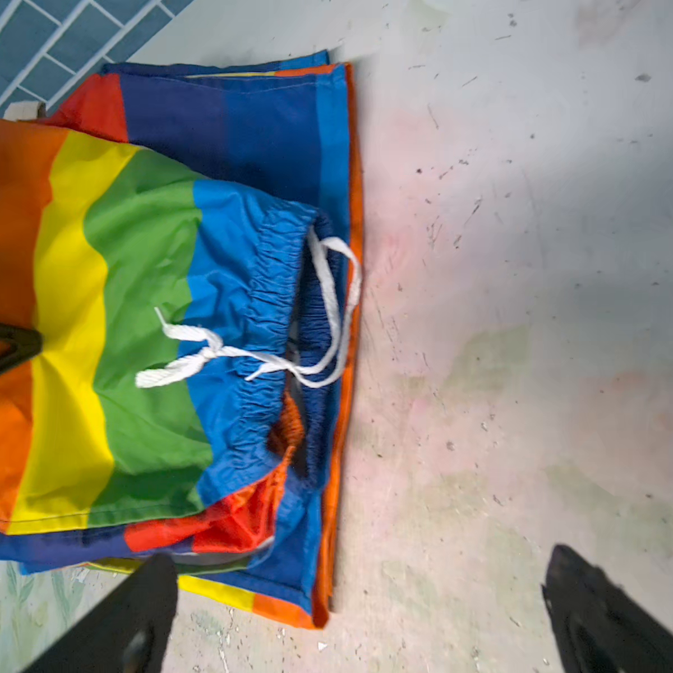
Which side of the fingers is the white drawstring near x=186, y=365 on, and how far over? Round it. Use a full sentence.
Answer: The lateral shift required before the jaws line up with the white drawstring near x=186, y=365 is 9 cm left.
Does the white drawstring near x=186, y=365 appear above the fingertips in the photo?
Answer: Yes.
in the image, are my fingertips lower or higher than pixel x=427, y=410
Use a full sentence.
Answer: In the image, the fingertips appear lower than pixel x=427, y=410.
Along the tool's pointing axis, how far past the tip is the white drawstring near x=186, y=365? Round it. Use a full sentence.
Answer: Moving straight along its axis, the tool tip reaches the level of the white drawstring near x=186, y=365 after 11 cm.
